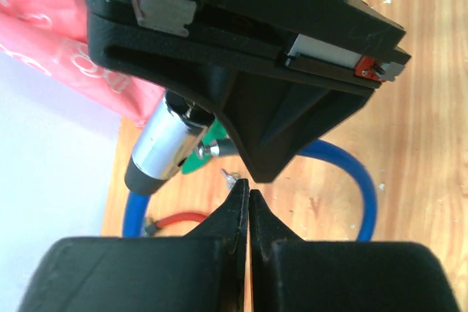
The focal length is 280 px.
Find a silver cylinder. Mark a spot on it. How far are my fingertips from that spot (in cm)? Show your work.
Where the fingertips would meet: at (249, 194), depth: about 14.9 cm
Silver cylinder: at (170, 136), depth: about 12.0 cm
Forward = object depth - fingertip depth = 12.0 - 14.9 = -2.9 cm
Right of the fingertips: about -3.4 cm
Down from the fingertips: about -2.8 cm
Total distance = sqrt(forward^2 + right^2 + down^2) = sqrt((-2.9)^2 + (-3.4)^2 + (-2.8)^2) = 5.3 cm
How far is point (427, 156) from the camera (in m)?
0.240
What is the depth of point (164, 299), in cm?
3.0
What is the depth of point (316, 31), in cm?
7.2
